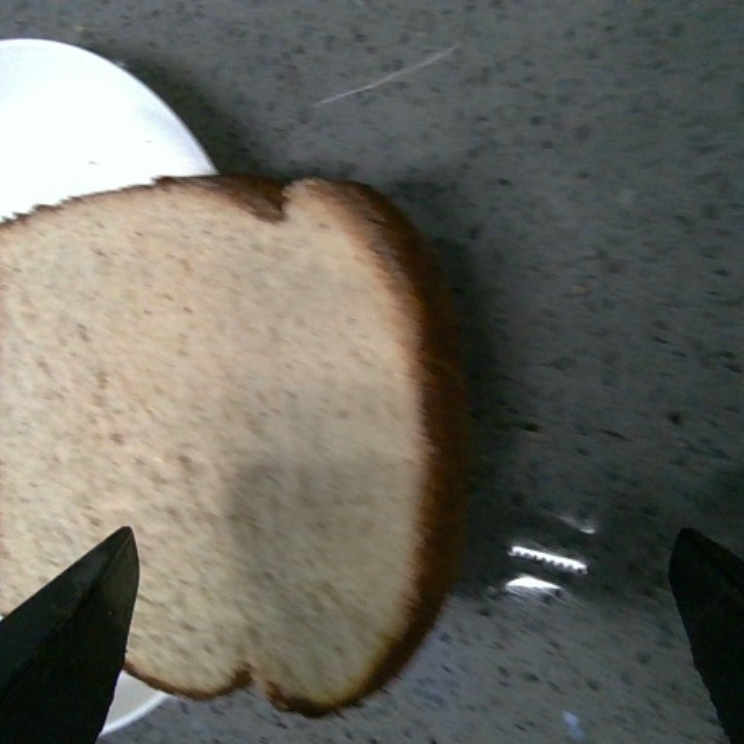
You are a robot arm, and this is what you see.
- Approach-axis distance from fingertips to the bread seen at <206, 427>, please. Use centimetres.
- ~3.2cm
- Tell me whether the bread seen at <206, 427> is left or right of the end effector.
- Left
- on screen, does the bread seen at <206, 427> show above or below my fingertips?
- Above
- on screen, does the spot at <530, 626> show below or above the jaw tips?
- Below
